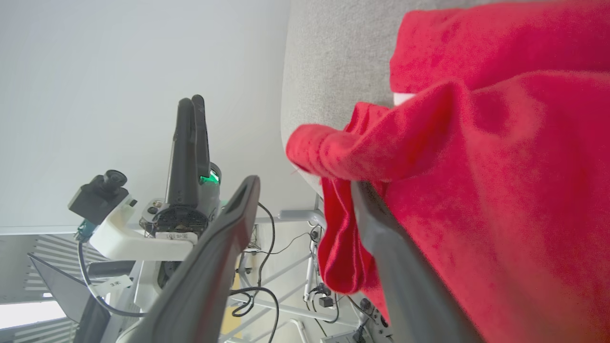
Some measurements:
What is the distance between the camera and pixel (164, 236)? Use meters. Roughly 0.185 m
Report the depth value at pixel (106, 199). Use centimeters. Roughly 20.4 cm
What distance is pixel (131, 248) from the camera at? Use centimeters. Roughly 17.9 cm
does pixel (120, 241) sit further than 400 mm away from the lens Nope
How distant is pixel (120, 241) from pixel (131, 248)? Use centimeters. Roughly 1.0 cm
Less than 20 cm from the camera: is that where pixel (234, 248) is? Yep
